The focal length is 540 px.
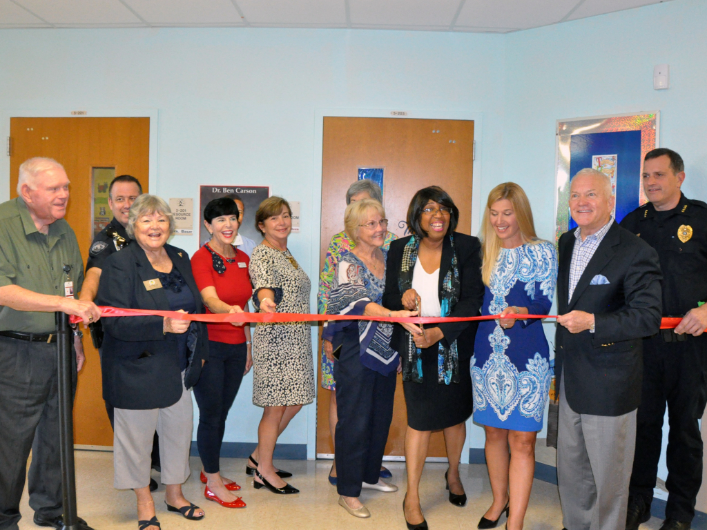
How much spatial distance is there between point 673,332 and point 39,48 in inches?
203

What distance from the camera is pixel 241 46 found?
4.40m

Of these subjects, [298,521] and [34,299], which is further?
[298,521]

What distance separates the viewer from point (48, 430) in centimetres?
301

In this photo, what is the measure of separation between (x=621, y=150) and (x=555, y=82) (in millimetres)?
737

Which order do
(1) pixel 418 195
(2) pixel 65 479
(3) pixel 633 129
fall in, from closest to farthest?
(2) pixel 65 479, (1) pixel 418 195, (3) pixel 633 129

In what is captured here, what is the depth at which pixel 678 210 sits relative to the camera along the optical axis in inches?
127

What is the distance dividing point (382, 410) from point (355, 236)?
1.07 meters

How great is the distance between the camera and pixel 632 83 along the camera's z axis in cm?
385

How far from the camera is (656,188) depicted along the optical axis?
128 inches

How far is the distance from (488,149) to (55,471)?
3.76m

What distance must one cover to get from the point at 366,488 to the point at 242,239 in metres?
2.14

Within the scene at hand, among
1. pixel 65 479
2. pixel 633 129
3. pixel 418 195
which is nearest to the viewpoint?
pixel 65 479

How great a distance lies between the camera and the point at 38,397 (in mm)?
2861

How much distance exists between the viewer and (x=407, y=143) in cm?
440

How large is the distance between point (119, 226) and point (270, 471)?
77.0 inches

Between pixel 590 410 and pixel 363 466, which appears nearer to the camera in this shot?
pixel 590 410

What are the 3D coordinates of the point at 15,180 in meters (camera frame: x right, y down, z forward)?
(-2.81, -0.70, 4.48)

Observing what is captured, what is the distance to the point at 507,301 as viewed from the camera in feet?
9.57

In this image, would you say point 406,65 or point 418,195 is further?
point 406,65

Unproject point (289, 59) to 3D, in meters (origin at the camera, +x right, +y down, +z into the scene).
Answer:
(-0.52, -1.68, 4.40)

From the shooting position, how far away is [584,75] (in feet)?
13.3

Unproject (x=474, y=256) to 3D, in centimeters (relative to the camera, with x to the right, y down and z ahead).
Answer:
(69, -5, 307)
